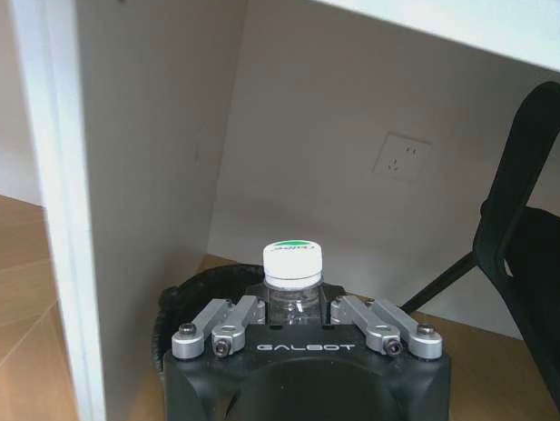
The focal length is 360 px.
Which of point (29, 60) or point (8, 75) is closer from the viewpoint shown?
point (29, 60)

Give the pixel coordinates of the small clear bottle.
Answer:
[291,262]

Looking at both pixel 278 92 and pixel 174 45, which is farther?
pixel 278 92

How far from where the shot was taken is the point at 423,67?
58.9cm

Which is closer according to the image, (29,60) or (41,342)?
(29,60)

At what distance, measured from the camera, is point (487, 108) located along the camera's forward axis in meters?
0.612

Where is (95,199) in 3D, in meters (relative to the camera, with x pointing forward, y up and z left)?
(0.264, 0.008, 0.138)

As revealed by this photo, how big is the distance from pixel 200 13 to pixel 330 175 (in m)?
0.415

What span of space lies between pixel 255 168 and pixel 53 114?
51.5 centimetres

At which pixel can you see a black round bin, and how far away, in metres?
(185,295), 0.432 metres

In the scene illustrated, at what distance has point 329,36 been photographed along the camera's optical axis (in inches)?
22.84

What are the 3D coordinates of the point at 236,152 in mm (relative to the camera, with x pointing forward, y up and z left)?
(711, 116, 87)

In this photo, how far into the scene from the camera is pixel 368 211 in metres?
0.752

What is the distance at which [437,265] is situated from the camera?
810 mm

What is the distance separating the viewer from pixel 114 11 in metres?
0.222

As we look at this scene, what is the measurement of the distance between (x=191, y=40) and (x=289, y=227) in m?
0.496

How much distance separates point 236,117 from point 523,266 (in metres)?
0.517

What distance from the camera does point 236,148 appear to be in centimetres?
70.7

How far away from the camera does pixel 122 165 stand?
294 mm
